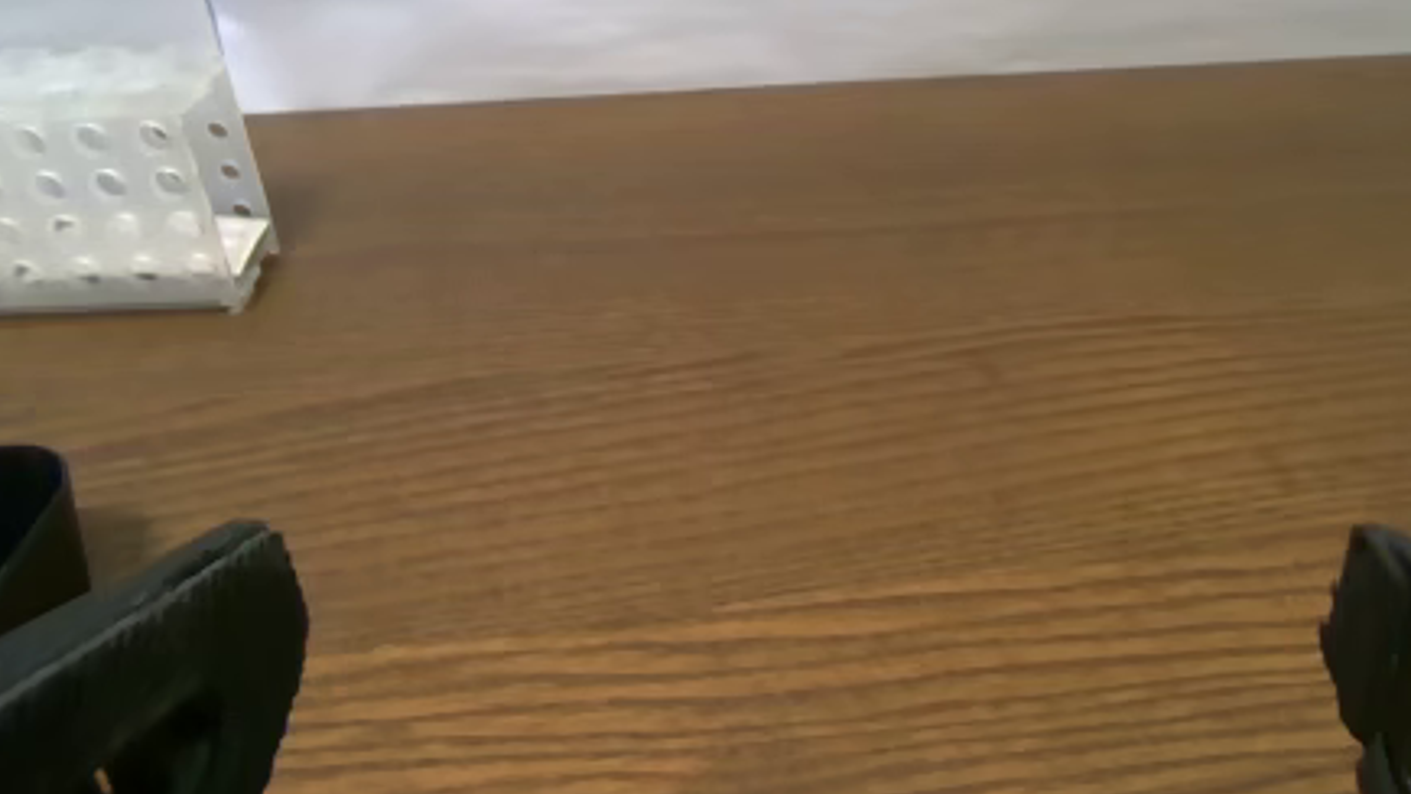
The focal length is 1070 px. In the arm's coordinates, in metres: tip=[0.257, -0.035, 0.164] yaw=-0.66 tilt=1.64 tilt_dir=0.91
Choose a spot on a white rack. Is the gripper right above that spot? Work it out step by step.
White rack: at (4, 180)
Spot straight below the gripper: below the picture
Error right in the picture ≈ -0.330 m
Error up in the picture ≈ 0.273 m
Picture right, in the arm's axes = (cos(yaw), sin(yaw)) = (cos(-0.66), sin(-0.66)) = (0.790, -0.613)
Picture up, in the arm's axes = (-sin(yaw), cos(yaw)) = (0.613, 0.790)
Move = error right * picture right + error up * picture up = -0.330 * (0.790, -0.613) + 0.273 * (0.613, 0.790) = (-0.093, 0.418) m
New position = tip + move = (0.257, -0.035) + (-0.093, 0.418) = (0.164, 0.383) m
Length of the move = sqrt((-0.093)^2 + 0.418^2) = 0.428 m
Lined up (within 0.02 m)? 0.428 >= 0.02, so no
